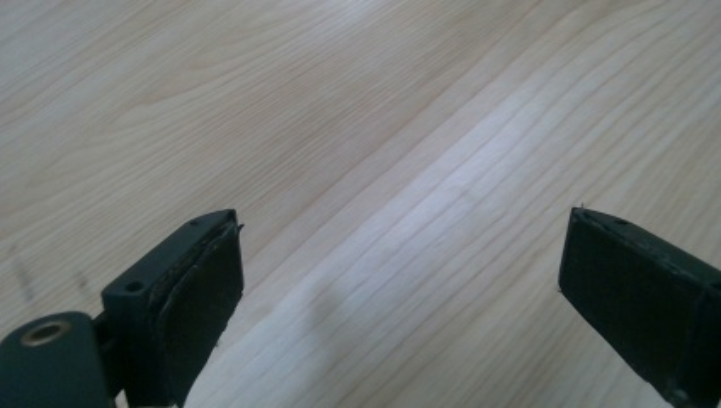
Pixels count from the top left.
- farther item, point (407,385) vs point (201,56): Point (201,56)
- point (681,116) z-depth: 15.1 cm
- point (407,385) ↔ point (201,56) distance: 18.3 cm
- viewer distance to point (458,147): 15.7 cm
- 3D dist point (570,335) to point (681,116): 10.4 cm
- depth to point (425,286): 13.8 cm
- deeper of point (570,335) and point (67,131): Point (67,131)
